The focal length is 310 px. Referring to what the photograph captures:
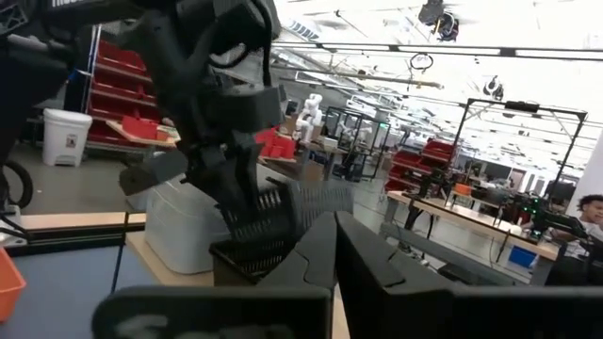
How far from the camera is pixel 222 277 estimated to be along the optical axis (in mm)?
351

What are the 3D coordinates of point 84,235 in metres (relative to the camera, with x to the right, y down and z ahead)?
(-0.460, 0.137, 0.633)

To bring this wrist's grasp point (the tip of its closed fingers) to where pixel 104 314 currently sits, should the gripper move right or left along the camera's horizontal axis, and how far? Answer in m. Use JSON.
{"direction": "left", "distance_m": 0.034}

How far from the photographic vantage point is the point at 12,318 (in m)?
0.42

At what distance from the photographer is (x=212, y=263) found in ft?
1.27

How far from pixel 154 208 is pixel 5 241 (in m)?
0.37

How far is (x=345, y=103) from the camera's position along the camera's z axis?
5055 millimetres

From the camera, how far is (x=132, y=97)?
349.1 centimetres

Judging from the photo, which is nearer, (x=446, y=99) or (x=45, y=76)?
(x=45, y=76)

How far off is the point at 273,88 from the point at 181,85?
8.1 centimetres

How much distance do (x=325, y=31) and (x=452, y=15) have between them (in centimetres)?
181.1

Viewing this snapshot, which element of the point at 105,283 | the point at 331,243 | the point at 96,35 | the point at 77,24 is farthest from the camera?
the point at 96,35

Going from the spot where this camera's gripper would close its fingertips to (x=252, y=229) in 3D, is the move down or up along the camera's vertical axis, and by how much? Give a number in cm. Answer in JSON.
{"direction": "down", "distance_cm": 4.3}

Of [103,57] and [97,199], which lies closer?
[97,199]

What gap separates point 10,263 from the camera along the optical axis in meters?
0.44

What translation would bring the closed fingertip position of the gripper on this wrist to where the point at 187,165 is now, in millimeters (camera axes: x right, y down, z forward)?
(-114, -24, 164)

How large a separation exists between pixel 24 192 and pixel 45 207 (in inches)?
7.06

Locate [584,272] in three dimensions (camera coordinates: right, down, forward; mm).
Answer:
(1924, 695, 2057)

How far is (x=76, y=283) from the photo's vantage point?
0.51 m

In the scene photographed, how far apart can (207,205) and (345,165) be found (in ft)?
15.88

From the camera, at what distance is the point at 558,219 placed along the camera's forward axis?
2.31m

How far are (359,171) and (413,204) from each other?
2706 millimetres

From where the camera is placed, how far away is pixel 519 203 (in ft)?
8.21

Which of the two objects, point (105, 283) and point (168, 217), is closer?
point (168, 217)

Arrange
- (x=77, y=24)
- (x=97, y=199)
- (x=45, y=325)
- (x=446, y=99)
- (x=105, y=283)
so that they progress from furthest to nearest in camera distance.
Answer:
(x=446, y=99), (x=97, y=199), (x=105, y=283), (x=45, y=325), (x=77, y=24)

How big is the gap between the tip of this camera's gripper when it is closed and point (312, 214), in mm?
241

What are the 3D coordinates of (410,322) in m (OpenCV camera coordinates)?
(0.017, 0.023, 0.047)
